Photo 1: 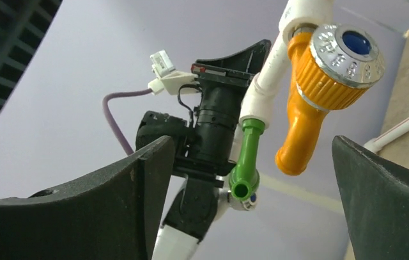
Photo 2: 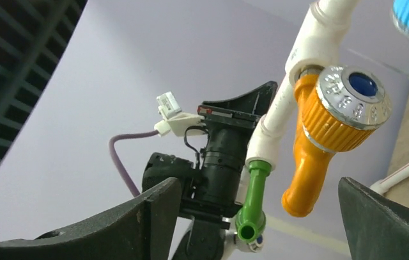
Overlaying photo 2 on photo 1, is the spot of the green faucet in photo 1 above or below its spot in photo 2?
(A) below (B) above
B
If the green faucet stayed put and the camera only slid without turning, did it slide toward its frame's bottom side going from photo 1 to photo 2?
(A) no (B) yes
A
